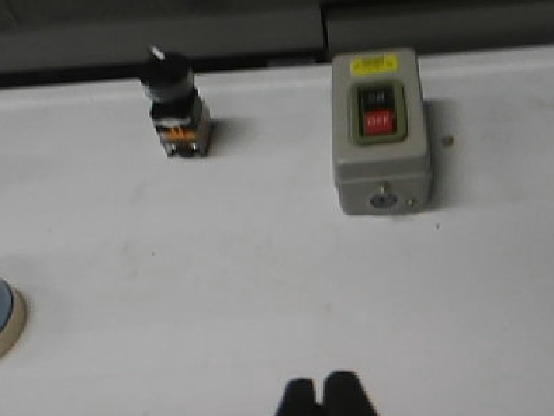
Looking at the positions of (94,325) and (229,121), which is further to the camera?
(229,121)

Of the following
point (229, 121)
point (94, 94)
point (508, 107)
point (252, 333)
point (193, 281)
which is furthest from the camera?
point (94, 94)

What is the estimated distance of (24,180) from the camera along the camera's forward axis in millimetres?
511

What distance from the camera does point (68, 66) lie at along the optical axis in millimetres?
575

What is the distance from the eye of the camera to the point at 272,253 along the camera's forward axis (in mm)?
434

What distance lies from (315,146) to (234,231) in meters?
0.089

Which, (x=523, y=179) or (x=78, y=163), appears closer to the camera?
(x=523, y=179)

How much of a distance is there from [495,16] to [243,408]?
0.339 metres

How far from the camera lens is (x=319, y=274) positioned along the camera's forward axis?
0.417 meters

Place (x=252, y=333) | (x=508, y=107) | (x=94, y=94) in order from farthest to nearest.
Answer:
(x=94, y=94) → (x=508, y=107) → (x=252, y=333)

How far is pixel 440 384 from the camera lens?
1.175 feet

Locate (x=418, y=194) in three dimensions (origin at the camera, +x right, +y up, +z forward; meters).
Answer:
(0.087, 0.008, 0.424)

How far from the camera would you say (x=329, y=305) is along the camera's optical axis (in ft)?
1.317

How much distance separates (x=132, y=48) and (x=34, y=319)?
0.765 ft

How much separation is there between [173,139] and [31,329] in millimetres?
156

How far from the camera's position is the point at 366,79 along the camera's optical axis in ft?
1.465

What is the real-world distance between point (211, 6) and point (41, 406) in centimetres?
29.5

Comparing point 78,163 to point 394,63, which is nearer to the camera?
point 394,63

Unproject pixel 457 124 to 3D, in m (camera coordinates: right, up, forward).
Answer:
(0.127, 0.059, 0.483)

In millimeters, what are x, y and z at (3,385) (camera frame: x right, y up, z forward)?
(-154, -101, 400)

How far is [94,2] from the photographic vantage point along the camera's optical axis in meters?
0.513

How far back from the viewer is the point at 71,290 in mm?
438

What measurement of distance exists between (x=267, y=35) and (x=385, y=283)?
23.4cm
